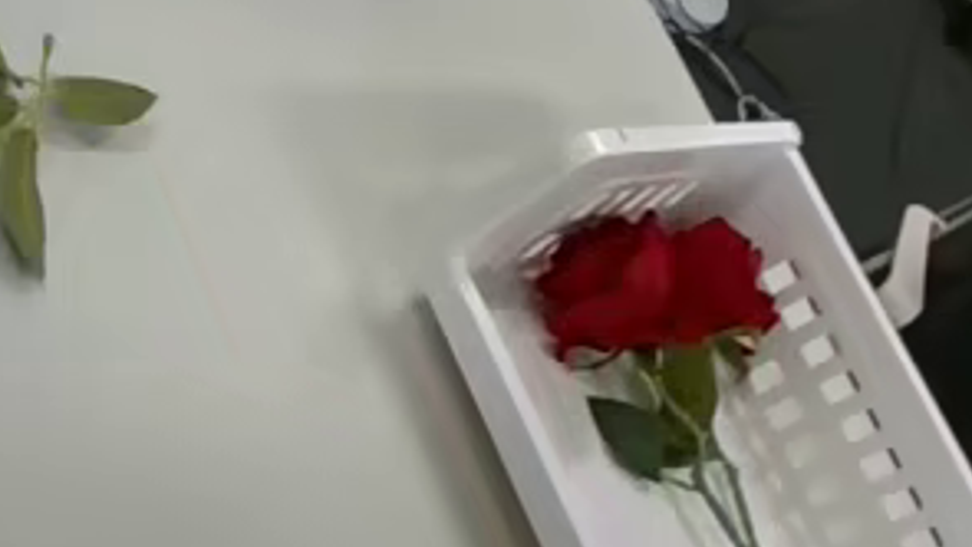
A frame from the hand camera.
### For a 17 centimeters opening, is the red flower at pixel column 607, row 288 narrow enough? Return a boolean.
true

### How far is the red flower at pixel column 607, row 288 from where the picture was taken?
approximately 66.1 centimeters

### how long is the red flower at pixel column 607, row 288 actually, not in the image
approximately 11.8 centimeters

